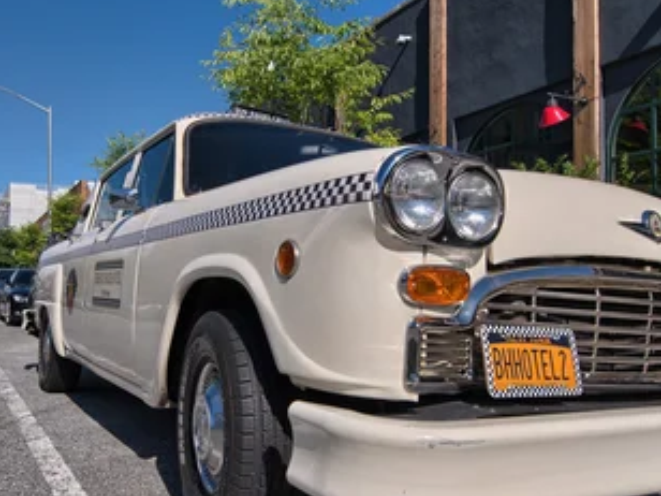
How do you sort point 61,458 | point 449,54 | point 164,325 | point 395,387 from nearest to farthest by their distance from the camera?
point 395,387 < point 164,325 < point 61,458 < point 449,54

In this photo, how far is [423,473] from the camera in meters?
1.83

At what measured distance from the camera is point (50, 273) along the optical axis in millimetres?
5878

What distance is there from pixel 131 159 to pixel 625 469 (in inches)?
138

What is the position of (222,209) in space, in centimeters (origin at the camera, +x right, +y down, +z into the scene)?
(-43, -15, 284)

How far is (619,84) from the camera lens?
11430mm

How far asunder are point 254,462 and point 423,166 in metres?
1.12

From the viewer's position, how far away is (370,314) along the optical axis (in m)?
2.03

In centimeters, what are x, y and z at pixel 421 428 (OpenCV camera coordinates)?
(23, 46, 186)

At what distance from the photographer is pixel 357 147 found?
440 cm

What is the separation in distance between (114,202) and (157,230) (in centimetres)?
63

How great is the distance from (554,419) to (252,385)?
96 cm

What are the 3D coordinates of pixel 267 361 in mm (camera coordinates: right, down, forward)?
(-218, 389, 2456)

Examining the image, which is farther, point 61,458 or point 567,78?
point 567,78

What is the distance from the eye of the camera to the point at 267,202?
2.52m

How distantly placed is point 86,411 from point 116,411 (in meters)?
0.25

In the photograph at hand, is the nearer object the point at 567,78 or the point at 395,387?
the point at 395,387

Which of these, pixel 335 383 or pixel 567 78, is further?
pixel 567 78

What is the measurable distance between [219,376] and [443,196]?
3.47 ft

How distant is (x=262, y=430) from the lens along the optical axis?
2.38 meters

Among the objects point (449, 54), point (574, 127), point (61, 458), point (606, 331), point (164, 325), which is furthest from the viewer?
point (449, 54)

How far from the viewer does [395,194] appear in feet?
6.73

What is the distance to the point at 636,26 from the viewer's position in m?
11.1
